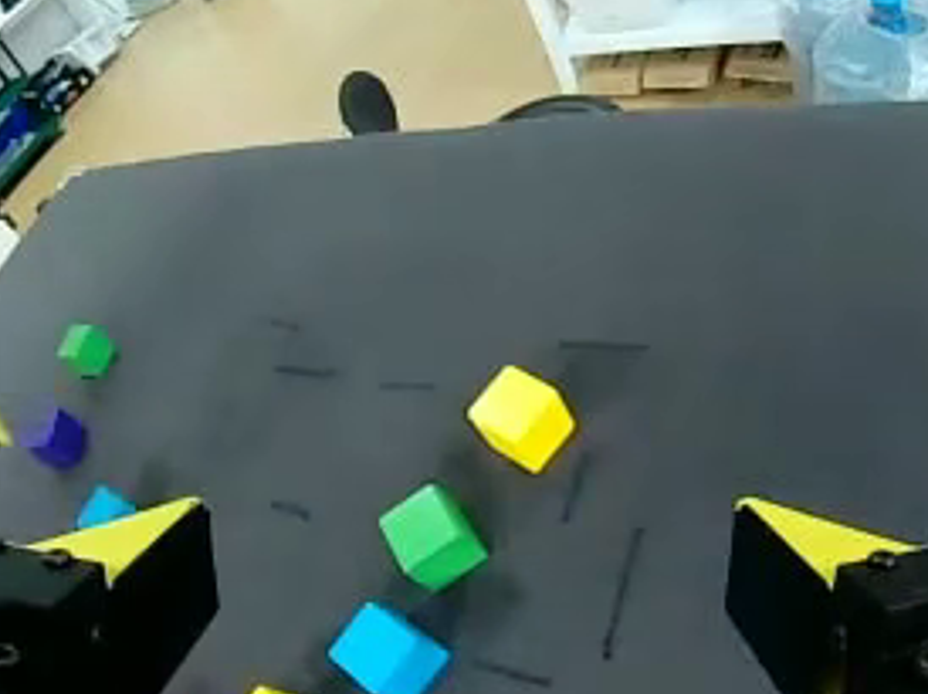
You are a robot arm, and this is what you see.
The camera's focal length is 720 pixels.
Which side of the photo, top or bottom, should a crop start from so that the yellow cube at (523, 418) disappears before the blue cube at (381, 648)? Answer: Top.
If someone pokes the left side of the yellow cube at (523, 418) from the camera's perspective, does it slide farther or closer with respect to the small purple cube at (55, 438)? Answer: Farther.
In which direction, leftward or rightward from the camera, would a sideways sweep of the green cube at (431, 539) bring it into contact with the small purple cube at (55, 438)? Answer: Leftward.
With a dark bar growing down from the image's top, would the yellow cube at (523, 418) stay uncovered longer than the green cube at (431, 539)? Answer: No.
